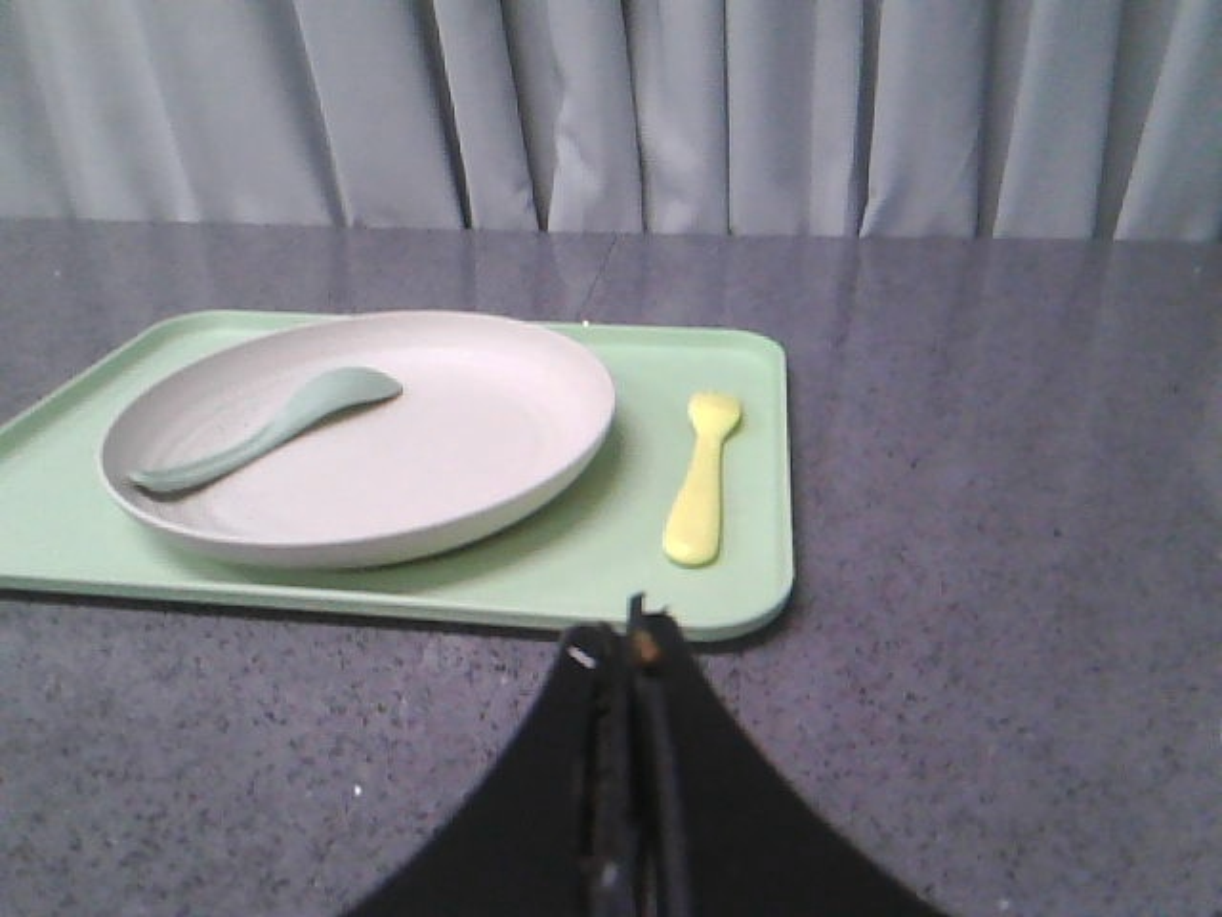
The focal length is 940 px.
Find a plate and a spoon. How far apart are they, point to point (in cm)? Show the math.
Plate: at (499, 419), depth ≈ 47.5 cm
Spoon: at (350, 386), depth ≈ 48.0 cm
Gap across the image ≈ 7.8 cm
Depth gap = 48.0 - 47.5 = 0.5 cm
Straight-line distance = √(gap across the image² + depth gap²) = √(7.8² + 0.5²) = 7.8 cm
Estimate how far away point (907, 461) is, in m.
0.435
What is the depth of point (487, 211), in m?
0.797
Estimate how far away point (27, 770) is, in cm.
28.7
